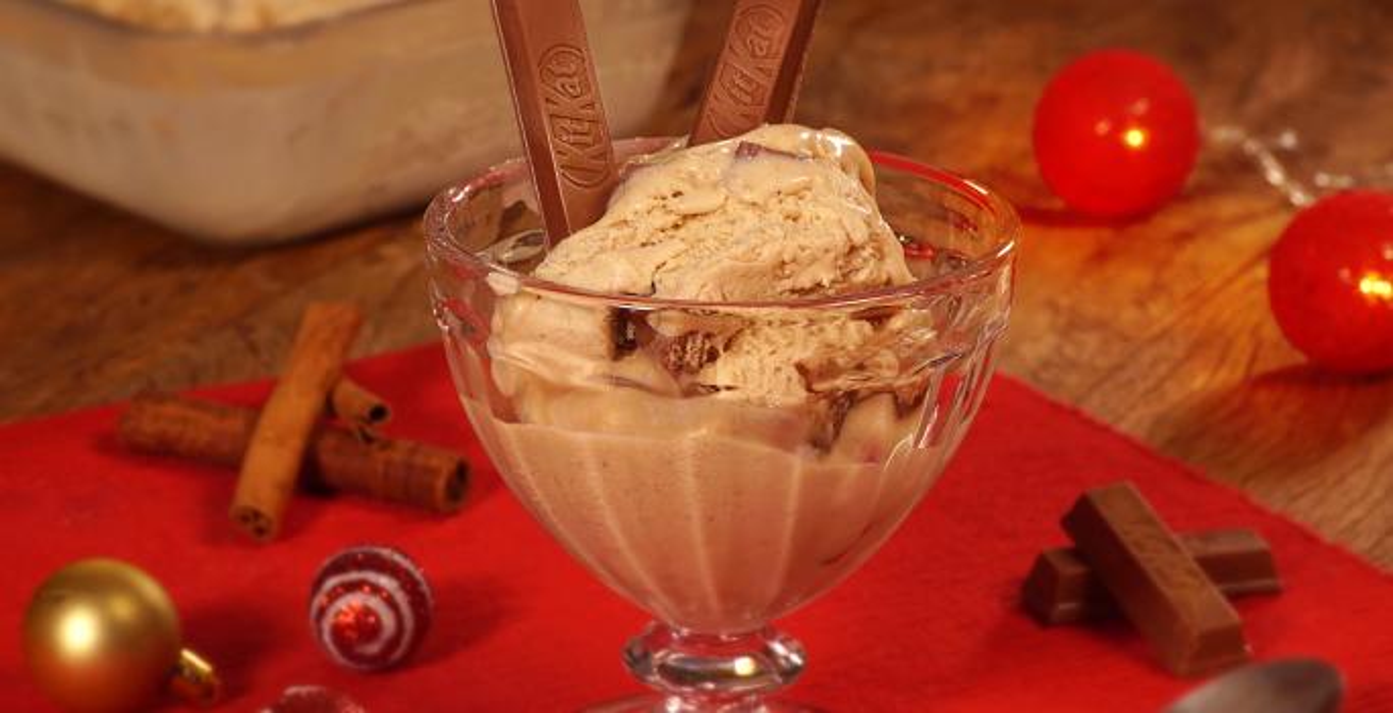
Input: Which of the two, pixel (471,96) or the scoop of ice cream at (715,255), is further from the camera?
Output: pixel (471,96)
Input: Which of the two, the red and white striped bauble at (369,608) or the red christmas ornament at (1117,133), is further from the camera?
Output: the red christmas ornament
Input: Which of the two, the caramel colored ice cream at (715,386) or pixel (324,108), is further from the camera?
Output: pixel (324,108)
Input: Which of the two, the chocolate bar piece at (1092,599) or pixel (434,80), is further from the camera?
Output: pixel (434,80)
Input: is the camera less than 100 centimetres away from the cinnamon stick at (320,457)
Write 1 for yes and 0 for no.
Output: 1
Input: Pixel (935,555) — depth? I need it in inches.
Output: 25.1 inches
